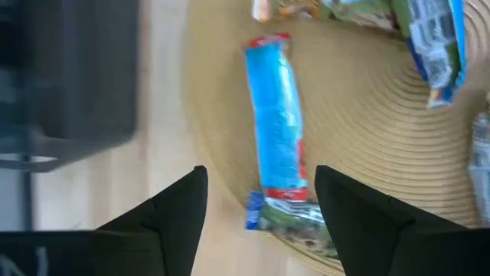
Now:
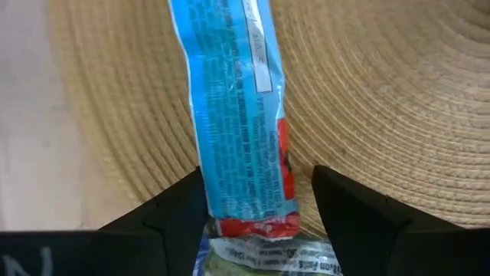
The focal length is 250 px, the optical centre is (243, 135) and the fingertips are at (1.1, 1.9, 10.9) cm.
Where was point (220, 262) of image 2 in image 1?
[270, 209]
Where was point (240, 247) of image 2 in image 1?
[280, 202]
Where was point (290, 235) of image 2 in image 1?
[303, 199]
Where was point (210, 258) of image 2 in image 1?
[265, 207]
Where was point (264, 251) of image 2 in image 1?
[292, 207]
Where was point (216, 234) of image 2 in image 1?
[267, 196]
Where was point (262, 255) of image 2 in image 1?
[291, 209]
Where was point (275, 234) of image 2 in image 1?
[295, 198]
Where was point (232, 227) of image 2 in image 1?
[274, 192]
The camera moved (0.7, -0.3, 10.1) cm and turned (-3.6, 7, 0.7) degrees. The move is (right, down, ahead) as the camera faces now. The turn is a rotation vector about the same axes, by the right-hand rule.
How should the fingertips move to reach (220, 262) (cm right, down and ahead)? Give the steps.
Same point in image 1: (270, 209)
Lens distortion: small
With the camera's turn undone = (270, 209) rotated by (3.6, -7, -0.7) degrees = (240, 192)
Shift in y = 192 − 262 = -70 px
Pixels from centre = 192 − 135 = 57 px
Depth = (focal length × move down − pixels from centre × move ahead) / shift = (250 × (-0.3) − 57 × 10.1) / (-70) = (-75 − 575.7) / (-70) = -650.7 / (-70) = 9.3 cm
Right of the camera = (x − centre x) × depth / focal length = (220 − 243) × 9.3 / 250 = -0.9 cm
Down from the camera = (y − centre y) × depth / focal length = (262 − 135) × 9.3 / 250 = 4.7 cm
Offset = (right, down, depth) − fingertips = (-0.9, 4.7, 9.3) − (1.1, 1.9, 10.9) = (-2.0, 2.8, -1.6) cm
Would closing now pinch that exact spot? no
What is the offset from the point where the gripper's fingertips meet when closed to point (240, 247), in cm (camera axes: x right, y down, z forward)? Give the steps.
Same point in image 1: (280, 202)
Lens distortion: small
With the camera's turn undone = (280, 202) rotated by (3.6, -7, -0.7) degrees = (250, 185)
Shift in y = 185 − 247 = -62 px
Pixels from centre = 185 − 135 = 50 px
Depth = (focal length × move down − pixels from centre × move ahead) / shift = (250 × (-0.3) − 50 × 10.1) / (-62) = (-75 − 505) / (-62) = -580 / (-62) = 9.4 cm
Right of the camera = (x − centre x) × depth / focal length = (240 − 243) × 9.4 / 250 = -0.1 cm
Down from the camera = (y − centre y) × depth / focal length = (247 − 135) × 9.4 / 250 = 4.2 cm
Offset = (right, down, depth) − fingertips = (-0.1, 4.2, 9.4) − (1.1, 1.9, 10.9) = (-1.2, 2.3, -1.5) cm
Would closing now pinch that exact spot? maybe
